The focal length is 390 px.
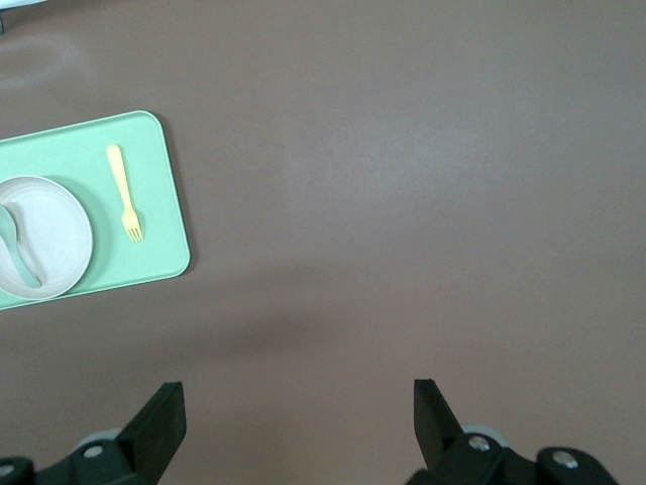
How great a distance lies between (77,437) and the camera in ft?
2.205

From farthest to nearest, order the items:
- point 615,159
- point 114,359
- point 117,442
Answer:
1. point 114,359
2. point 615,159
3. point 117,442

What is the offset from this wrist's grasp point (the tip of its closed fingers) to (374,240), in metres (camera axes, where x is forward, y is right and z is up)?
(0.453, 0.089, 0.065)

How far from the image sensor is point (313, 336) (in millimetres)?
636

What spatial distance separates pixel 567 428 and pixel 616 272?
265mm

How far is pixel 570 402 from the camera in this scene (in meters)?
0.625

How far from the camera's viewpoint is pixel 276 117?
60.6 centimetres

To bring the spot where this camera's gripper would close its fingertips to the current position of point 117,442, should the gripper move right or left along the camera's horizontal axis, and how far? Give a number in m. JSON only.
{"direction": "left", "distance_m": 0.049}

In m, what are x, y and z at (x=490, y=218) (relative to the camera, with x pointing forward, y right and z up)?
(0.605, 0.256, 0.039)

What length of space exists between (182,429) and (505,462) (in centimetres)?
11.0

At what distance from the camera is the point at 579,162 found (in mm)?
590

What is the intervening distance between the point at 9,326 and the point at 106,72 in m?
0.458

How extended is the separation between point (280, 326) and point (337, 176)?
0.259m

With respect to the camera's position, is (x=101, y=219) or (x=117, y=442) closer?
(x=117, y=442)

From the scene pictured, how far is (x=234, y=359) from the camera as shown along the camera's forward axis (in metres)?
0.645

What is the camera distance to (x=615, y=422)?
625mm

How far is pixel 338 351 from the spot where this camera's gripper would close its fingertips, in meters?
0.487

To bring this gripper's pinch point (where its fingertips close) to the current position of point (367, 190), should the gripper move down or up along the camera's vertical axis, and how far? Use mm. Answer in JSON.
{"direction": "up", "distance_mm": 143}

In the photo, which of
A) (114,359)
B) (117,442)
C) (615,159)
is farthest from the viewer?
(114,359)

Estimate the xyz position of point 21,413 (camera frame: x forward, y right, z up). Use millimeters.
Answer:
(673, -528, -295)

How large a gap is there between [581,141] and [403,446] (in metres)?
0.558

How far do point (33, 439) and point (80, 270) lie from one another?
32.3 cm

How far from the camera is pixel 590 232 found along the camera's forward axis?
599mm

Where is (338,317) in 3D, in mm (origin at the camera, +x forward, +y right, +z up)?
(630, 21, -119)

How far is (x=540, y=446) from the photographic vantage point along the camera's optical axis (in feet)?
2.081

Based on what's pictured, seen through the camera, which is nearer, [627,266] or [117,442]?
[117,442]
